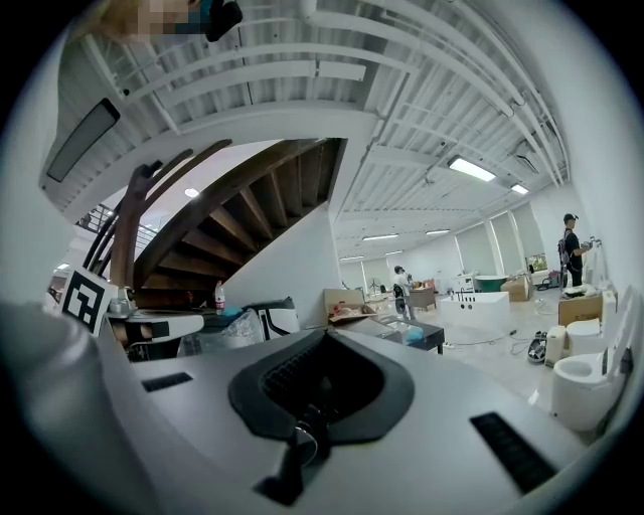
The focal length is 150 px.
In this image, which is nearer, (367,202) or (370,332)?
(370,332)

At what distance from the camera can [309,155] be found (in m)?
1.270

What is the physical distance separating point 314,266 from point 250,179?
1.493 m

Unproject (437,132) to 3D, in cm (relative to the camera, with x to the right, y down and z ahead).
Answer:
(104.4, -119.1, 100.4)

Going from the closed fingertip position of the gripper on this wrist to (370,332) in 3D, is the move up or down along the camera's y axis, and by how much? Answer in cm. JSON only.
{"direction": "down", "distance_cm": 39.9}

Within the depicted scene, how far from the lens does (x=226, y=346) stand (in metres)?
0.648

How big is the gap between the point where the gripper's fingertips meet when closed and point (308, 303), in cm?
210.7

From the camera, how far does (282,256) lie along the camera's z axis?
6.969 ft

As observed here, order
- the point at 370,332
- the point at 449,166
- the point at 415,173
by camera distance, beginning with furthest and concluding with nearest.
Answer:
the point at 415,173
the point at 449,166
the point at 370,332

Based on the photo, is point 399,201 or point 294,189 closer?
point 294,189

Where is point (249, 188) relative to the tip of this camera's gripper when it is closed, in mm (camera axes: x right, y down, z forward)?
(-647, -638, 1032)

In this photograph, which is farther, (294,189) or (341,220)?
(341,220)

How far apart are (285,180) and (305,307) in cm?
163.1

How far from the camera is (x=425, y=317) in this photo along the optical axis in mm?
3831

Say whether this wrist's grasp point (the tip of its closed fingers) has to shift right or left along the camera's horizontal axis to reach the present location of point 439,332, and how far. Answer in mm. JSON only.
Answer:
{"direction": "right", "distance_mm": 1062}

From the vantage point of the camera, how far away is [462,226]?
427.7cm

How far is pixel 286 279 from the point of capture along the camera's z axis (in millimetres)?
2096

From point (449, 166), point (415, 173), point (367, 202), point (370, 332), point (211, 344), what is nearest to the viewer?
point (211, 344)

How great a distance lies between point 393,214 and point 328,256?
2.076 metres

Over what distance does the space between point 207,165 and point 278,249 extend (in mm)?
1383

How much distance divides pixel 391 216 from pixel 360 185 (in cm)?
144.8

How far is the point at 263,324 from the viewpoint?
4.677 ft

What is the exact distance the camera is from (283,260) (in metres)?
2.122

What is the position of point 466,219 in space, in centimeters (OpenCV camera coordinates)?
(467.6, -128.3, 397.6)

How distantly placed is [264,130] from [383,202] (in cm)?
255.3

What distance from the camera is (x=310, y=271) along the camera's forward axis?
2.193 metres

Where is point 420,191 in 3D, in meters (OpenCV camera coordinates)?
(1.784, -1.272, 2.519)
